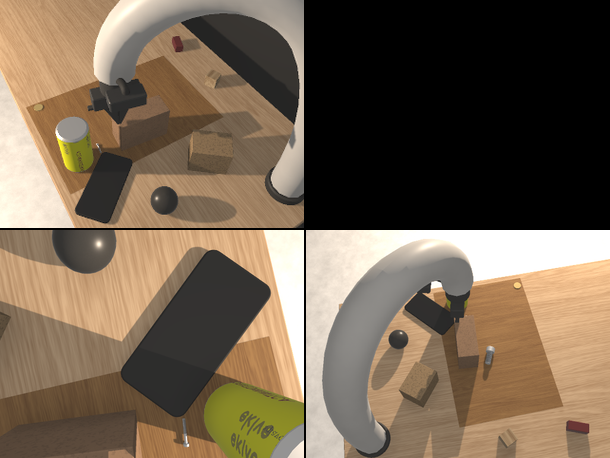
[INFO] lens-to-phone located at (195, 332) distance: 9.1 in
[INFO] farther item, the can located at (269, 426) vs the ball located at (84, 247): the ball
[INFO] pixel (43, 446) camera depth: 6.4 in
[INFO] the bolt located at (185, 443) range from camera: 9.2 in
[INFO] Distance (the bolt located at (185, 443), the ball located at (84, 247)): 8.0 in
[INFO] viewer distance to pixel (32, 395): 9.1 in
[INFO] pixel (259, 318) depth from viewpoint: 9.6 in
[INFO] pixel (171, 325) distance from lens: 9.1 in
